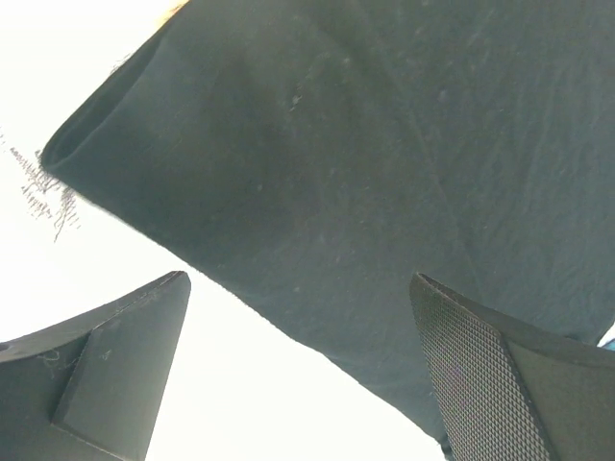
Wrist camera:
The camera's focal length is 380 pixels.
Depth comparison of the surface at (338, 56) and the black hem near (365, 172): the farther is the black hem near (365, 172).
The surface at (579, 187) sits deeper in the scene than the surface at (179, 157), by 0.16 meters.
The estimated depth of the surface at (192, 375) from the camera is 0.21 meters.
Measured in 3D, the distance from the black hem near (365, 172) to the surface at (192, 375) is 0.15 meters.
